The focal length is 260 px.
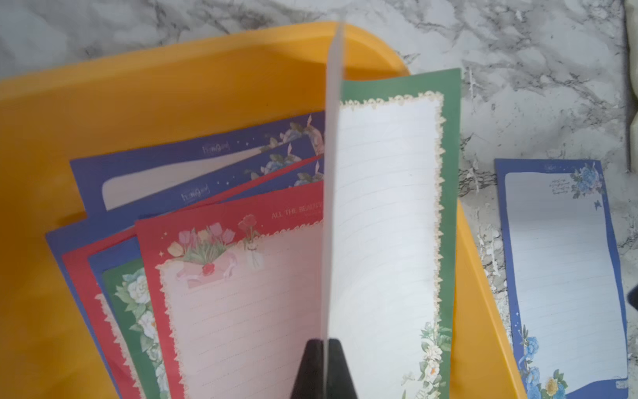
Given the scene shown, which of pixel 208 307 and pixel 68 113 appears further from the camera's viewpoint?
pixel 208 307

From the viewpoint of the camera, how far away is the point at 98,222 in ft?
0.502

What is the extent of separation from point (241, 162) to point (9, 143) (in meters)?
0.108

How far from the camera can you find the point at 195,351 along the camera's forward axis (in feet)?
0.538

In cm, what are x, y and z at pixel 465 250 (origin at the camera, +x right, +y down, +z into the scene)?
(8.2, 2.7, 14.7)

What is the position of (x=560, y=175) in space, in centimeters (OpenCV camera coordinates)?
(27.3, -2.5, 29.7)

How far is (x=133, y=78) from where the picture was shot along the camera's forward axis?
120 millimetres

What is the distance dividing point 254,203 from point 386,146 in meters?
0.098

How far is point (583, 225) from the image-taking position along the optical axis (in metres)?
0.300

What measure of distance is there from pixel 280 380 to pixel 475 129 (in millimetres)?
274

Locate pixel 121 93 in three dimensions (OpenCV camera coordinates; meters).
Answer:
(-0.094, -0.047, 0.125)

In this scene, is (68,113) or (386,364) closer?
(68,113)

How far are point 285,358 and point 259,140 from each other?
145 mm

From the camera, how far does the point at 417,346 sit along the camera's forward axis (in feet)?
0.504

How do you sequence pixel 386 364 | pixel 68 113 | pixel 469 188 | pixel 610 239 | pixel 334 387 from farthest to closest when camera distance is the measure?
pixel 610 239, pixel 469 188, pixel 386 364, pixel 68 113, pixel 334 387

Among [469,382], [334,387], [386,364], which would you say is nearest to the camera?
[334,387]

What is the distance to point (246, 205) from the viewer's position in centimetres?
17.9

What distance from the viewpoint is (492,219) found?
26.2 cm

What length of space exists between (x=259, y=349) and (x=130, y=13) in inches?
9.24

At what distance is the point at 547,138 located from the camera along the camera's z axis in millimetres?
296

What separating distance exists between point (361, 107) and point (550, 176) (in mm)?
294

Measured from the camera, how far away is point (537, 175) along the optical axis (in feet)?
0.937

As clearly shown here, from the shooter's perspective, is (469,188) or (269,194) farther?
(469,188)
